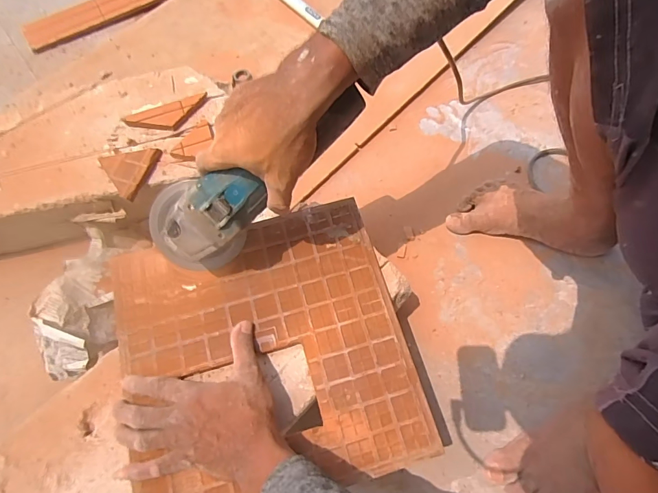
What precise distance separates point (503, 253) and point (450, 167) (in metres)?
0.16

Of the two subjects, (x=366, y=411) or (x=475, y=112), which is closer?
(x=366, y=411)

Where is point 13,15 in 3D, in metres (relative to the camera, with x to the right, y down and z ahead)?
(-0.645, -0.473, 0.804)

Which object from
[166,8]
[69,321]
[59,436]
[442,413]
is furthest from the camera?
[166,8]

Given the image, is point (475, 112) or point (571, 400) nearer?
point (571, 400)

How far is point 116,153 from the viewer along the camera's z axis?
1.760 ft

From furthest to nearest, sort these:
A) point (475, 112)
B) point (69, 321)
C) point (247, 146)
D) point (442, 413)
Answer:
point (475, 112)
point (442, 413)
point (69, 321)
point (247, 146)

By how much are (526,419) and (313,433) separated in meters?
0.28

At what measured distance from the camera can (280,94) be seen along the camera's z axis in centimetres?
30.6

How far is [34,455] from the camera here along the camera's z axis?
39.3 centimetres

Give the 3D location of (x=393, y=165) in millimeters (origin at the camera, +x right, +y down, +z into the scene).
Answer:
(105, -132, 639)

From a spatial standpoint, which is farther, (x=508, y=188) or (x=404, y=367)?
(x=508, y=188)

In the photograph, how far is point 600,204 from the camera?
448mm

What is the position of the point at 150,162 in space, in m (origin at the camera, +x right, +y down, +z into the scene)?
(-0.235, -0.110, 0.517)

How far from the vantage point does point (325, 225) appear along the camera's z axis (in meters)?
0.48

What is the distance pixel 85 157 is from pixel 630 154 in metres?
0.60

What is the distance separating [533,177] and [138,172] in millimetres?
587

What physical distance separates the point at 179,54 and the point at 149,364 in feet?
1.92

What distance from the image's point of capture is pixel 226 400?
1.202 feet

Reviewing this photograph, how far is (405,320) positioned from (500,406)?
0.16 metres

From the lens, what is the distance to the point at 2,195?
0.51 m

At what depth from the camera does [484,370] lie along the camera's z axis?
520mm

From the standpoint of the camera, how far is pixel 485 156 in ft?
2.12
